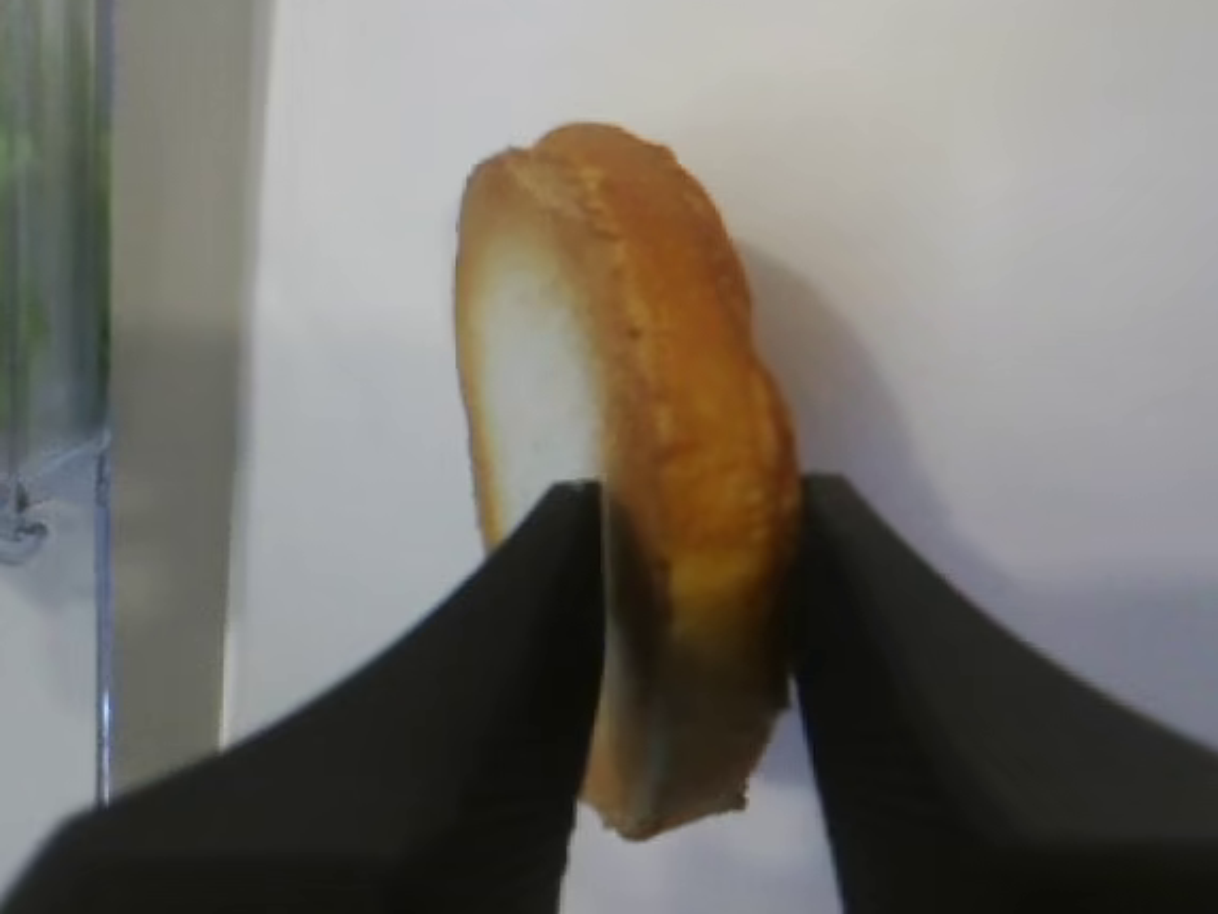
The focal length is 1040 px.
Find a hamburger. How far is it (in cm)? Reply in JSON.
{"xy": [624, 467], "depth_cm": 11.5}
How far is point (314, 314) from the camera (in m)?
0.20
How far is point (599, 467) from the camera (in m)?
0.12
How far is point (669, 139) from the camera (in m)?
0.17
